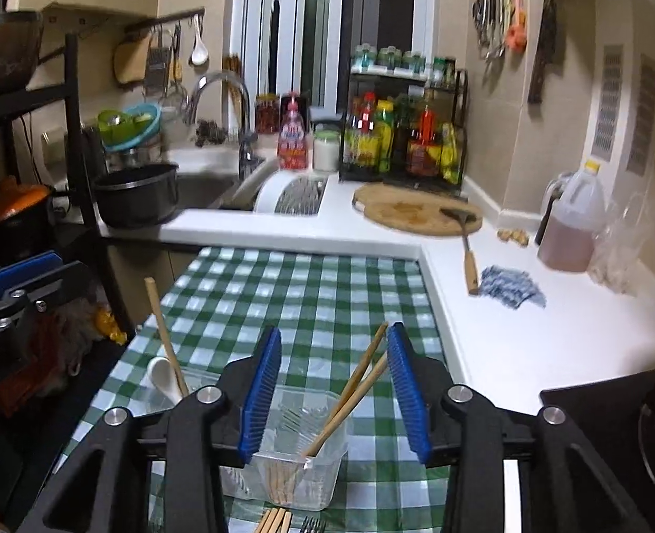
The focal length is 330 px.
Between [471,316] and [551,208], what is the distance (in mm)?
382

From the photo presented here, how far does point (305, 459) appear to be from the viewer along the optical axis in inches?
7.33

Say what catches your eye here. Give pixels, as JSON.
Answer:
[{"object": "clear square tub", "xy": [301, 459]}]

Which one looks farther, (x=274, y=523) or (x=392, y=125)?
(x=392, y=125)

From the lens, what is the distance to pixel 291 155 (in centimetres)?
107.2

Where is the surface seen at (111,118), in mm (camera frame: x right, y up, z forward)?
(-816, 544, 924)

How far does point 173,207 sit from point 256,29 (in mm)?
853

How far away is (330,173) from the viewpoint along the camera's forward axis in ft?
3.604

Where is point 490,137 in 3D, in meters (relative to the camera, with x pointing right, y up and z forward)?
(0.451, 0.356, 0.768)

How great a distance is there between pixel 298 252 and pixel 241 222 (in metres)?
0.155

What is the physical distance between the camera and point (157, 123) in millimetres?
979

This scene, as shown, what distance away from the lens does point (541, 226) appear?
0.665 metres

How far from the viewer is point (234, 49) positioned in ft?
3.356

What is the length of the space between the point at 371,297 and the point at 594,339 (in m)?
0.417

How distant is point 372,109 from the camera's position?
930 millimetres

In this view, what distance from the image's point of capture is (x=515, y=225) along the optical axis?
71.9 cm

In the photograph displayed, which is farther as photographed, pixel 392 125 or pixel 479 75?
pixel 392 125
